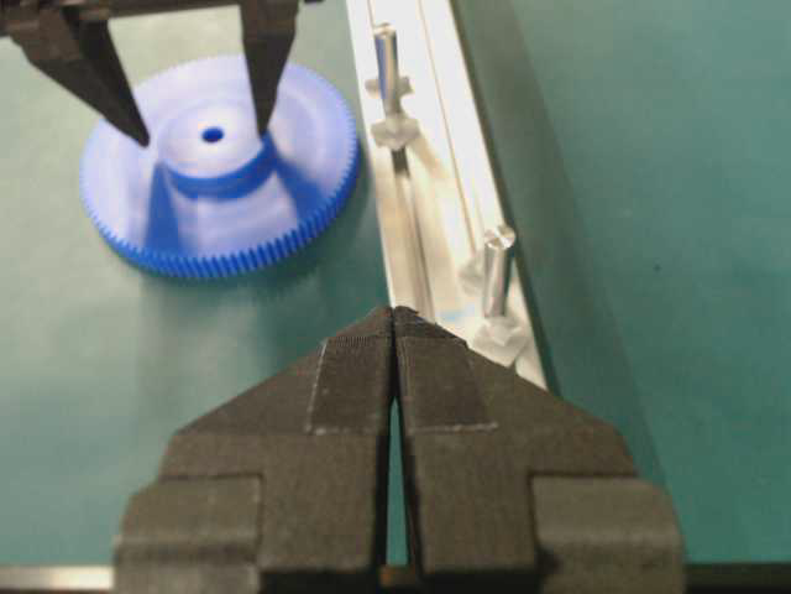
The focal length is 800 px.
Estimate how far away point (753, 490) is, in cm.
31.8
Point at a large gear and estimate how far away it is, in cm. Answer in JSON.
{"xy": [218, 201], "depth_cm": 39.4}
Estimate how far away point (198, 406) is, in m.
0.358
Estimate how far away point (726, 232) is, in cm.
38.3
